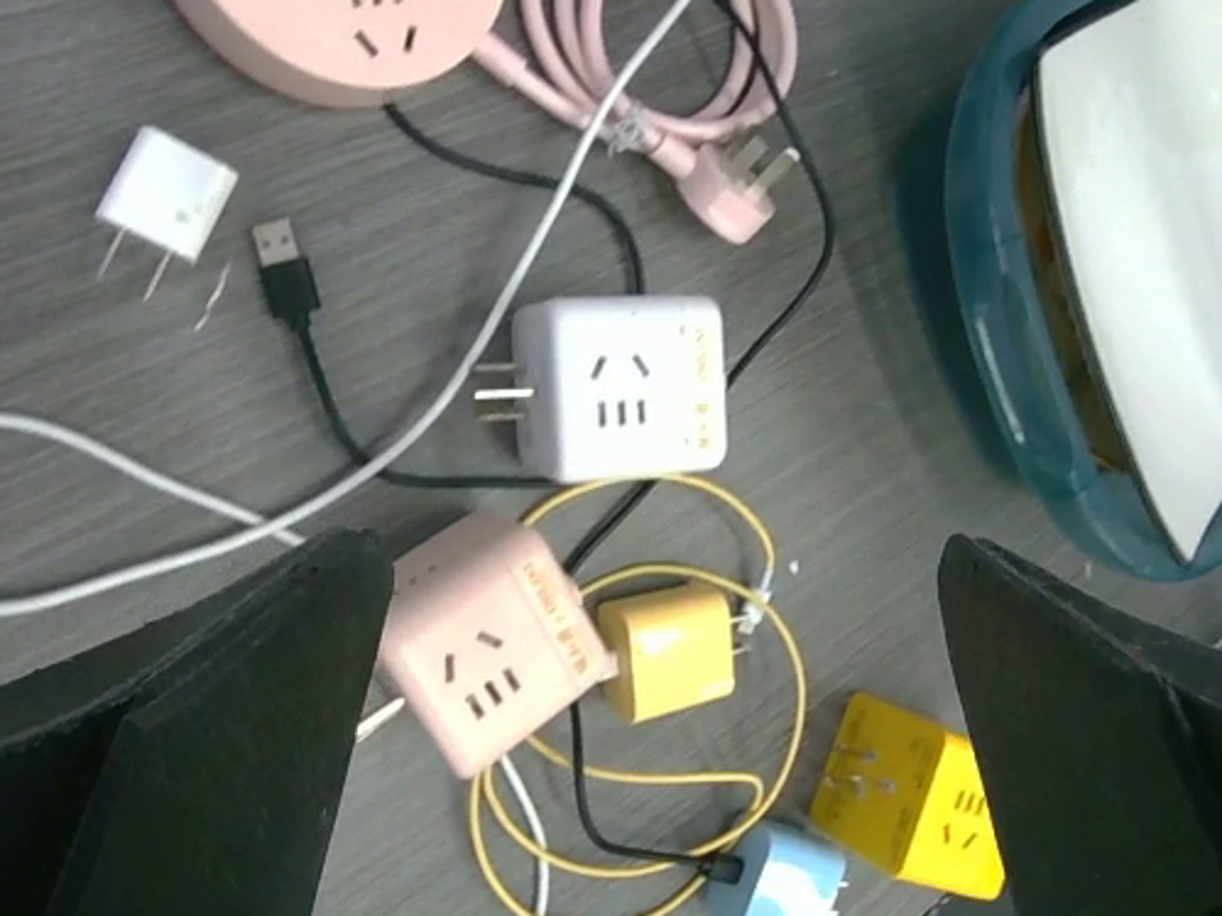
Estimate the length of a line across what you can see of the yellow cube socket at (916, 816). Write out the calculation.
Real size ≈ 5.9 cm
Opposite edges: (892, 876), (950, 733)
Apparent size = sqrt((950 - 892)^2 + (876 - 733)^2) = 154 px
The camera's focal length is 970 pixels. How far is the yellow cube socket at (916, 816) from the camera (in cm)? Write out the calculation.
Distance = focal length * real size / apparent size = 970 * 5.9 / 154 = 37.2 cm
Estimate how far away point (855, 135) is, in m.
0.406
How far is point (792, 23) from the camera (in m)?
0.365
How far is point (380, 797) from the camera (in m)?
0.325
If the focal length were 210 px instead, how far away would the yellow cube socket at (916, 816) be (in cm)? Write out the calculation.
Distance = focal length * real size / apparent size = 210 * 5.9 / 154 = 8.0 cm
